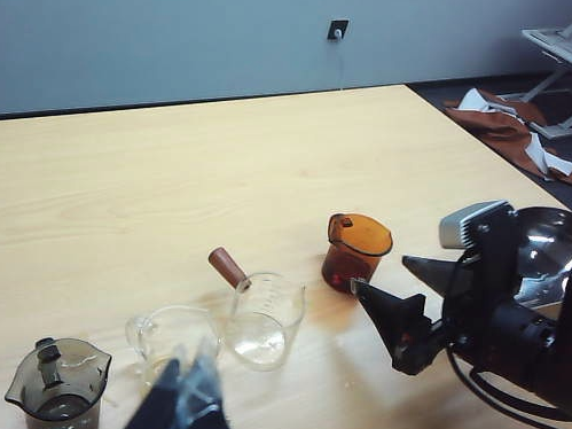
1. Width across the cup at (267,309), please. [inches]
2.5
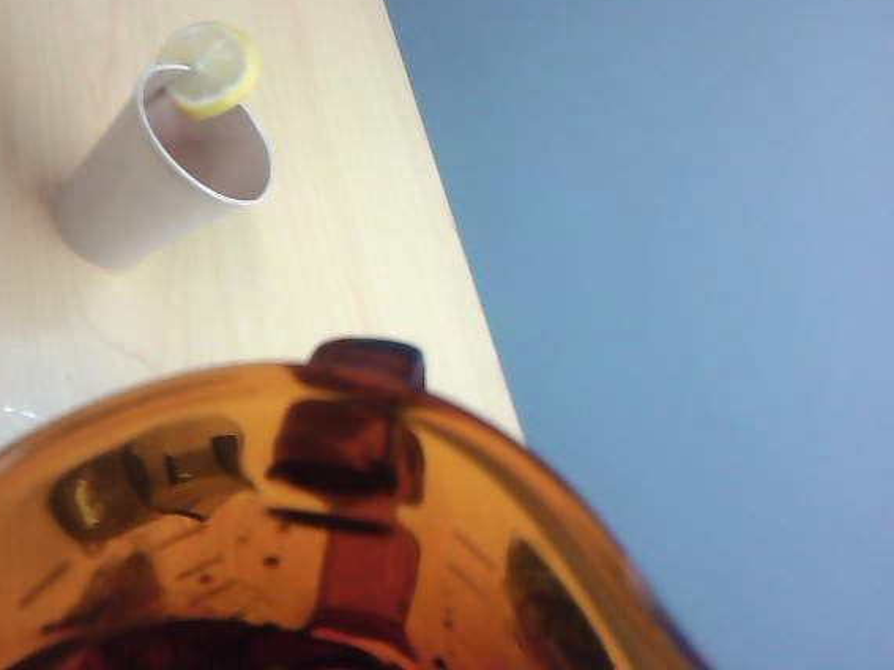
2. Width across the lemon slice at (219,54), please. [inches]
1.8
